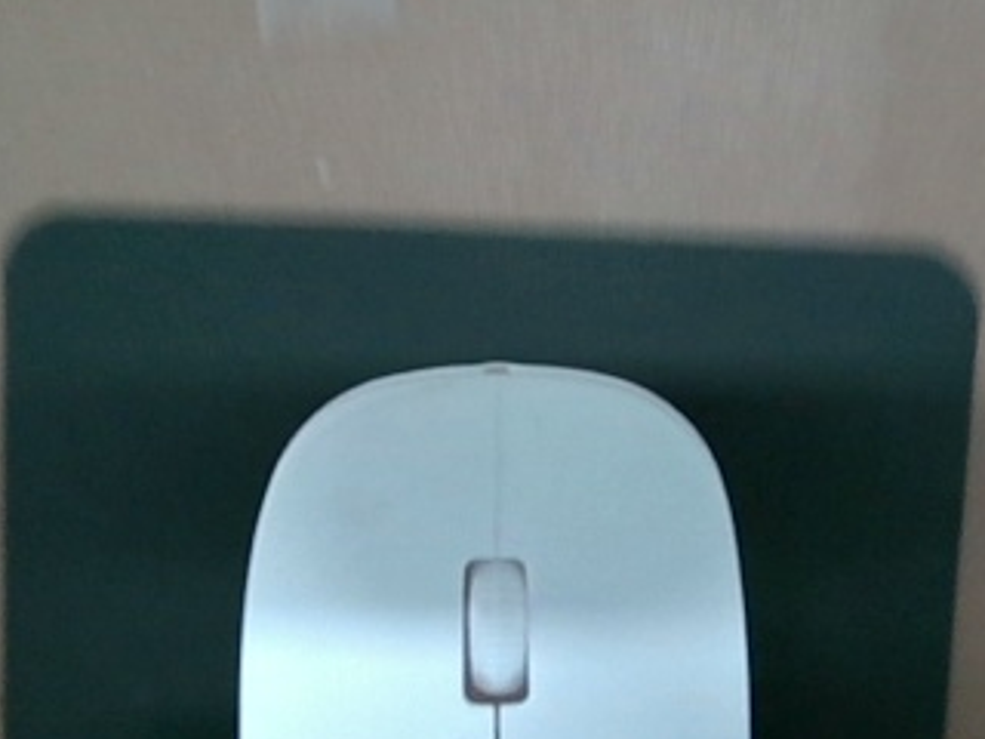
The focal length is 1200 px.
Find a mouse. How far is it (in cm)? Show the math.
Pixel: (494, 663)
Edges: (238, 720), (749, 720)
Apparent size = 749 - 238 = 511 px
Physical size ≈ 6.0 cm
Distance = focal length * physical size / apparent size = 1200 * 6.0 / 511 = 14.1 cm
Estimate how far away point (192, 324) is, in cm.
19.7
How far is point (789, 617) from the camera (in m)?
0.20
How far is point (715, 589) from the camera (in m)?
0.14
